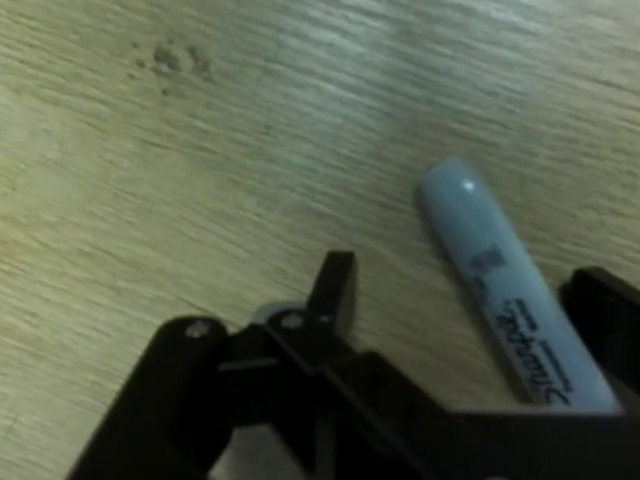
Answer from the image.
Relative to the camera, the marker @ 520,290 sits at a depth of 0.144 m.
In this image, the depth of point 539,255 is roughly 0.159 m.
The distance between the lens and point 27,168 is 0.177 m.
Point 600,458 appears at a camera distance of 0.085 m.
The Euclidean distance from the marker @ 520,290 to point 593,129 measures 0.052 m.
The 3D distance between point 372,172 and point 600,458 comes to 0.098 m.
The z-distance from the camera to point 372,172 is 0.164 m.
